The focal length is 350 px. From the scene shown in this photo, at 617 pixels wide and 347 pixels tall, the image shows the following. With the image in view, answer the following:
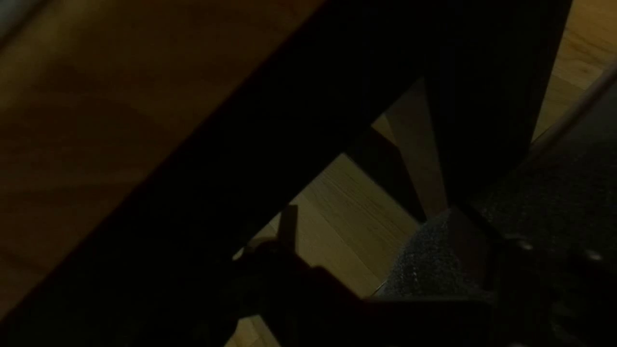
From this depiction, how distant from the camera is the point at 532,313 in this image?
0.266 ft

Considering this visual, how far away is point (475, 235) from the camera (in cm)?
14.5

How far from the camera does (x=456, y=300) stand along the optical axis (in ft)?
0.315

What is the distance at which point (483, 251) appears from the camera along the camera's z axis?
0.139 metres

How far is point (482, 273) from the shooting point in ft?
0.459

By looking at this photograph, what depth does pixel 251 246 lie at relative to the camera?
0.121 metres

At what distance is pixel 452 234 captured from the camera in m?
0.172

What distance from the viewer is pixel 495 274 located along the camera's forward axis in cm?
13.1
